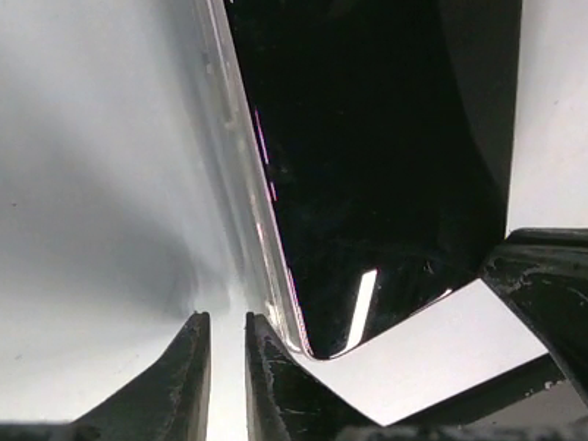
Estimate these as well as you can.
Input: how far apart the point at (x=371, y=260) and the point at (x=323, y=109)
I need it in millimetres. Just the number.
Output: 48
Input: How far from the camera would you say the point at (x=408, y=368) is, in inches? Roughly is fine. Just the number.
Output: 8
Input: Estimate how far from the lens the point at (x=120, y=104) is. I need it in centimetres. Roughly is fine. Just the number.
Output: 11
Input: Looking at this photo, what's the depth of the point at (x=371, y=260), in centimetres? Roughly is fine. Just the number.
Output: 16
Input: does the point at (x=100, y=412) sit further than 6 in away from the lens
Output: no
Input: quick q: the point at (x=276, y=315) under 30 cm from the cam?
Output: yes
